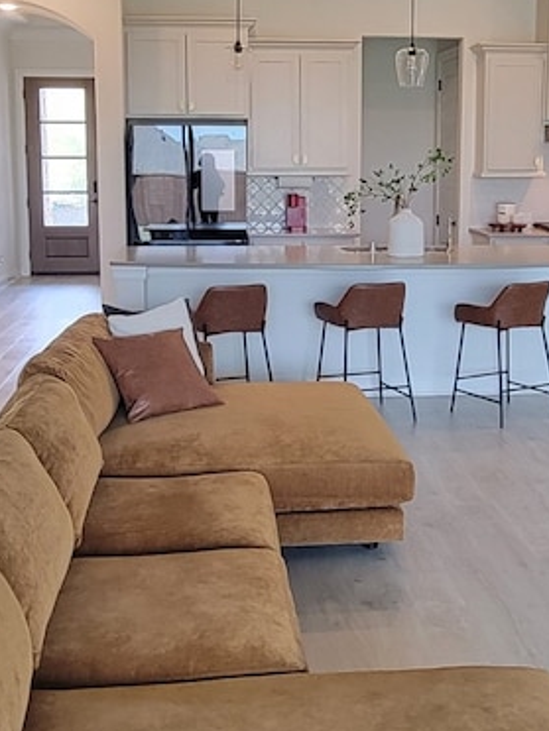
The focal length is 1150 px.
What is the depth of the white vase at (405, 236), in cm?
667.6
